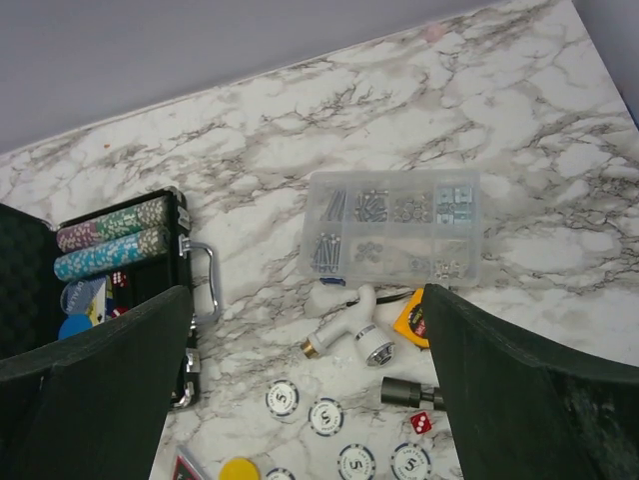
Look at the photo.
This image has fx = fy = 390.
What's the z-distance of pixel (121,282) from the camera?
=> approx. 539 mm
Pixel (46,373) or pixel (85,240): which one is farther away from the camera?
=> pixel (85,240)
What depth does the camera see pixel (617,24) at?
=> approx. 489 mm
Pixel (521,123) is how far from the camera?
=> approx. 495 mm
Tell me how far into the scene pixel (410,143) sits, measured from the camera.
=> approx. 525 mm
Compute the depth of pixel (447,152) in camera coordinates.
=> approx. 507 mm
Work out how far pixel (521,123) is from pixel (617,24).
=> approx. 171 mm
